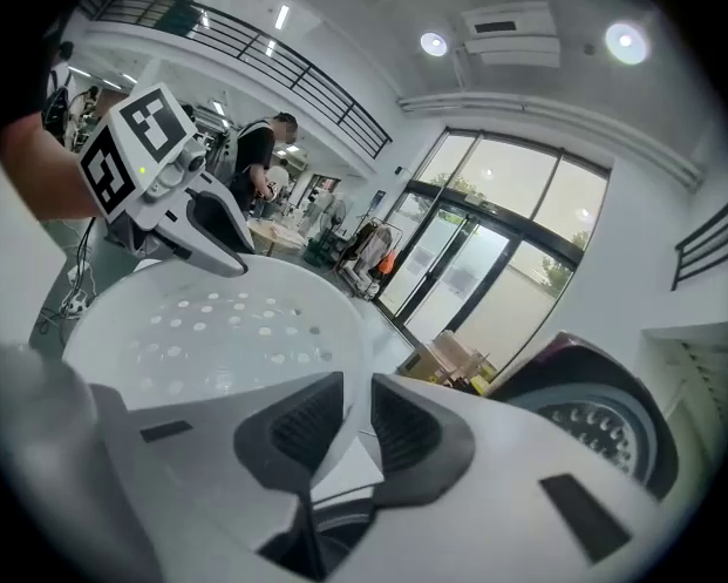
**Of the spot at pixel [490, 372] and the spot at pixel [260, 232], which lies nearer to the camera?**
spot at pixel [260, 232]

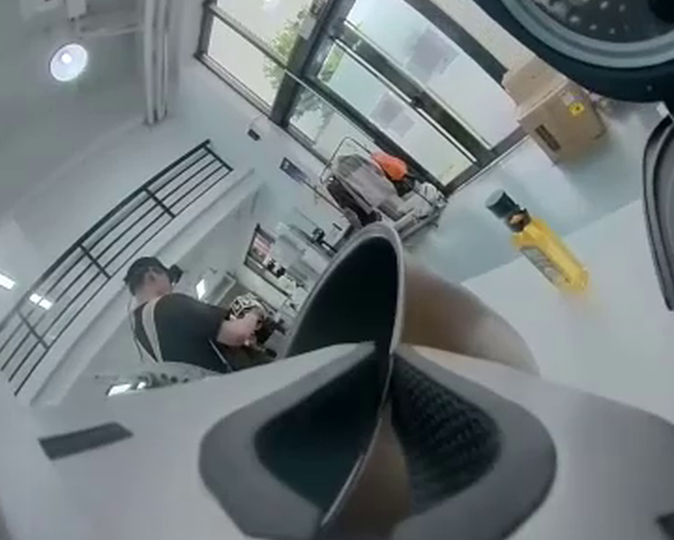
**Of the spot at pixel [498, 79] and the spot at pixel [298, 21], which lies nearer to the camera?**
spot at pixel [498, 79]

